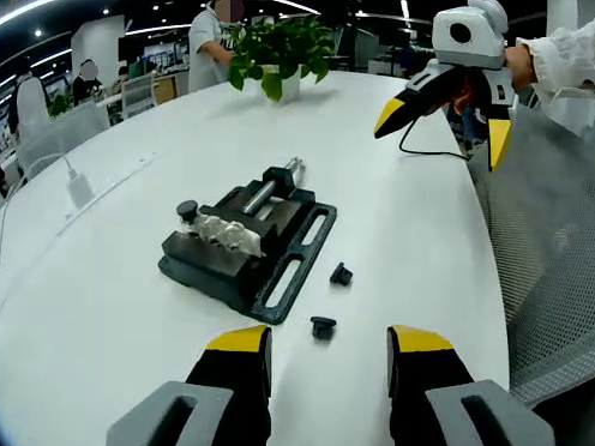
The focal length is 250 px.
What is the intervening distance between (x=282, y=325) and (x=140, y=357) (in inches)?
4.78

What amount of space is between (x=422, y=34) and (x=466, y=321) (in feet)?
18.378

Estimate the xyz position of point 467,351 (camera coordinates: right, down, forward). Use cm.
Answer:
(12.7, 10.1, 14.3)

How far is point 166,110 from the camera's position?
2.719 feet

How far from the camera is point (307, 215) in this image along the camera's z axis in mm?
268

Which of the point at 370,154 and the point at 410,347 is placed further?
the point at 370,154

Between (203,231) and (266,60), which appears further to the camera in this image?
(266,60)

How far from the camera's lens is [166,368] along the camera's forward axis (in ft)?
0.483

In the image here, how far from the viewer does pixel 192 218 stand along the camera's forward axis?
0.633 feet

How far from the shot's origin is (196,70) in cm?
130.1

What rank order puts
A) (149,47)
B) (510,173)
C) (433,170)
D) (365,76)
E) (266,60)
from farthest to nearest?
(149,47) → (365,76) → (266,60) → (433,170) → (510,173)

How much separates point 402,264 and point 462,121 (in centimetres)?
281.0

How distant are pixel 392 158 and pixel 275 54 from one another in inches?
18.84

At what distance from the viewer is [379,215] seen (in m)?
0.280

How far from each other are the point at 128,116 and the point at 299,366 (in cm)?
318.2

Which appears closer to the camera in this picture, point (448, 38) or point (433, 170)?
point (448, 38)

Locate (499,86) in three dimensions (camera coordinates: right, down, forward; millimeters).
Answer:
(185, -130, 154)

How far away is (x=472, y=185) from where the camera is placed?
33.3 centimetres

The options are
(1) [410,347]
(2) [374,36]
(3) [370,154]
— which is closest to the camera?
(1) [410,347]

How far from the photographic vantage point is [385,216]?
278mm

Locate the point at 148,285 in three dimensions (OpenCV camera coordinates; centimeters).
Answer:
(-14.5, 6.0, 20.8)

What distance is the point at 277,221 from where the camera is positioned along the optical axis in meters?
0.237

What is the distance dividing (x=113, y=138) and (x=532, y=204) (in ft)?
3.363
